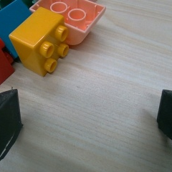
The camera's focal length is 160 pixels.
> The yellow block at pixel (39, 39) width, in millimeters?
40 millimeters.
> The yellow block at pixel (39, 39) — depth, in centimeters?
8.9 centimeters.
